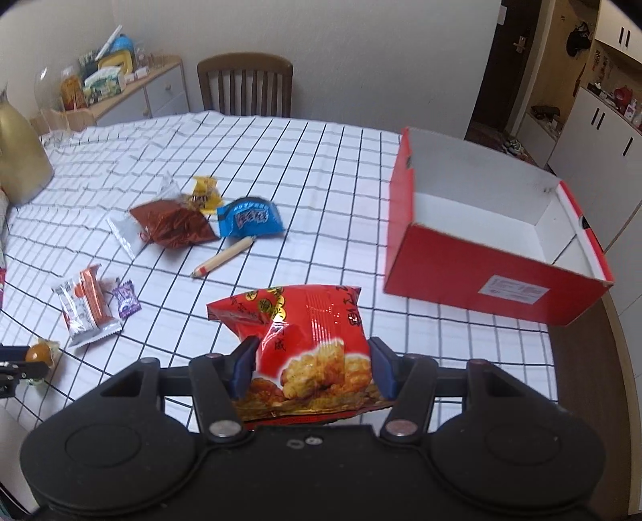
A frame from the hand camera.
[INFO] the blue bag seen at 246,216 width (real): 4.7cm
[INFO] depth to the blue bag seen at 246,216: 34.1cm
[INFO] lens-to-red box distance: 39.2cm
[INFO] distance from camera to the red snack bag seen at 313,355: 12.8cm
